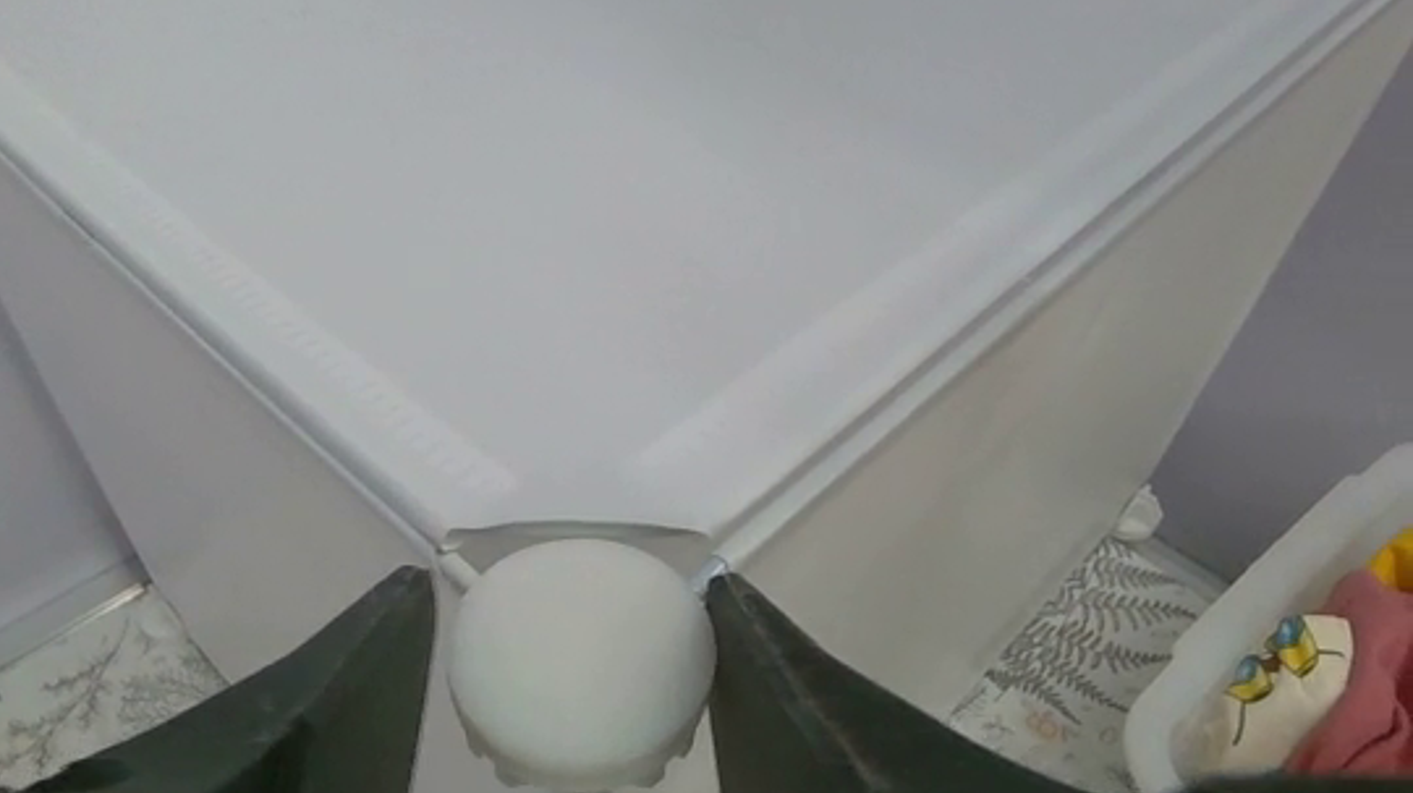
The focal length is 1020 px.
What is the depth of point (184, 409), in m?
0.226
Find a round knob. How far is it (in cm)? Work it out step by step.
Position in the image: (582, 660)
Endpoints: (448, 655), (711, 676)
Size in pixels = √((711 - 448)² + (676 - 655)²) = 264 px
True size ≈ 3.4 cm
Depth = focal length × true size / size in pixels = 1020 × 3.4 / 264 = 13.1 cm
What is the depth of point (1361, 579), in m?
0.379
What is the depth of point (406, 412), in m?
0.167
